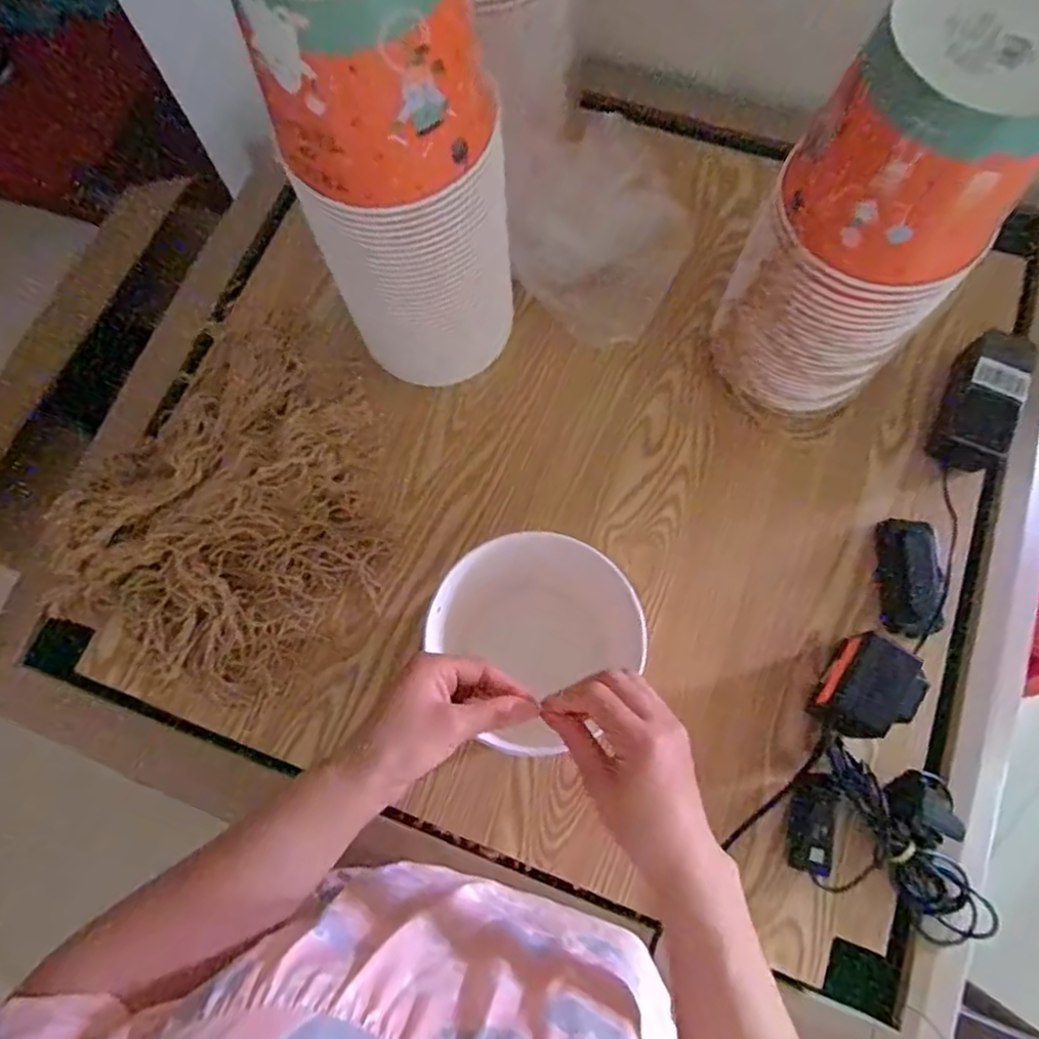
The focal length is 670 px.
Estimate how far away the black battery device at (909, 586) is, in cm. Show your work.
Edge pixels: (908, 520), (910, 639)
Actual size ~ 11.1 cm
Apparent size = sqrt((910 - 908)**2 + (639 - 520)**2) = 119 px
Distance from the camera = focal length * actual size / apparent size = 670 * 11.1 / 119 = 62.5 cm
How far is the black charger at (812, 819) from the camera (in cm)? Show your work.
Edge pixels: (820, 772), (810, 875)
Actual size ~ 8.6 cm
Apparent size = sqrt((820 - 810)**2 + (875 - 772)**2) = 103 px
Distance from the camera = focal length * actual size / apparent size = 670 * 8.6 / 103 = 55.9 cm
